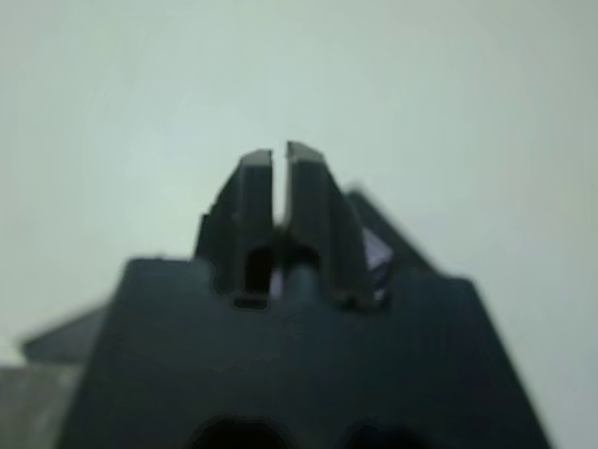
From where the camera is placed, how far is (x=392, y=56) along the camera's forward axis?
26.4 cm

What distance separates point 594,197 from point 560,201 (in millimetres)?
23

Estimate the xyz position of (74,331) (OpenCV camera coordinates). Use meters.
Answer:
(-0.073, 0.035, 0.129)

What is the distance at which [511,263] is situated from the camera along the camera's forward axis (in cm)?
18.4

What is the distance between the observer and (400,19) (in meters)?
0.30

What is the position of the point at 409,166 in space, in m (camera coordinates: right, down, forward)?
(0.056, -0.030, 0.208)

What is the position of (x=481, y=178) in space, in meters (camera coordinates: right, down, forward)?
(0.093, -0.024, 0.213)

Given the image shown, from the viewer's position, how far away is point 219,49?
9.19 inches

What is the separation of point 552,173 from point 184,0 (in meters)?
0.25

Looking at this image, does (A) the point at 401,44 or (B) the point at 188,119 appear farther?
(A) the point at 401,44

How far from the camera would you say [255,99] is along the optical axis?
21.5cm

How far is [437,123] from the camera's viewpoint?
0.759 ft

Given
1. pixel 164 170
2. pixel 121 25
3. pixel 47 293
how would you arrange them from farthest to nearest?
pixel 121 25 > pixel 164 170 > pixel 47 293

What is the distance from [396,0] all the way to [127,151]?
252mm

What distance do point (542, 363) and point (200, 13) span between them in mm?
263

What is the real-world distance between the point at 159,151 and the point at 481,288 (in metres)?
0.15

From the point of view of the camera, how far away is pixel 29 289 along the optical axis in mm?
134

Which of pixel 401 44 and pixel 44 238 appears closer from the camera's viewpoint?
pixel 44 238

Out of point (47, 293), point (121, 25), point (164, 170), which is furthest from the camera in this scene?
point (121, 25)

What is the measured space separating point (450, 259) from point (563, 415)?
0.213 ft

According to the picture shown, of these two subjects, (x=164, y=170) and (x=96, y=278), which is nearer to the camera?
(x=96, y=278)

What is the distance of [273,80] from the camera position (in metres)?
0.23

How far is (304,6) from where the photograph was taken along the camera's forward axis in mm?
284
